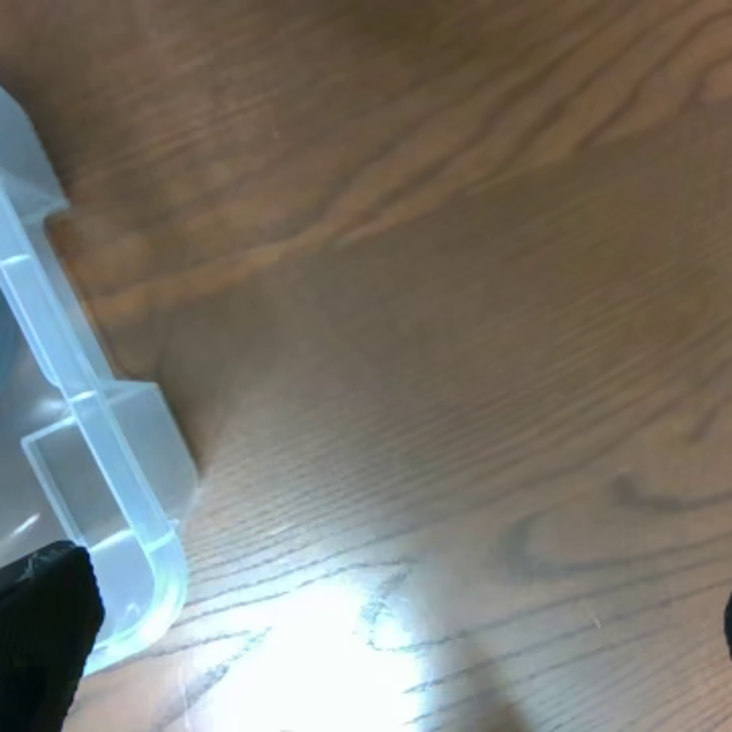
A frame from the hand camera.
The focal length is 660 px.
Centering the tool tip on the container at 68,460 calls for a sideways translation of 177mm to the left.
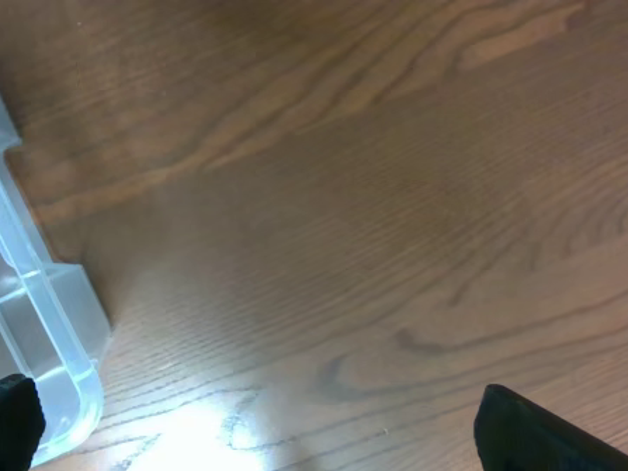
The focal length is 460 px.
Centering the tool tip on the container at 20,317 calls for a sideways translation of 177mm to the left.
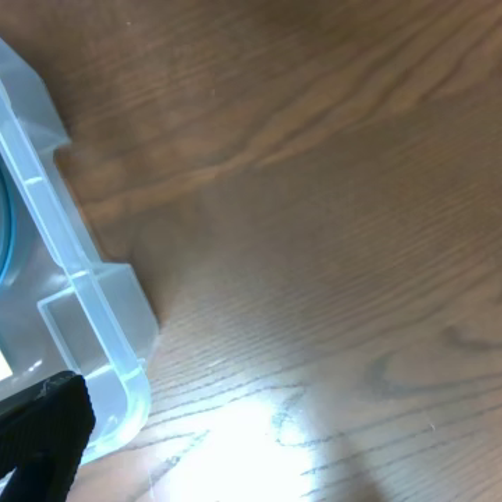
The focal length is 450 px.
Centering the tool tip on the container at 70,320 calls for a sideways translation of 177mm to the left.
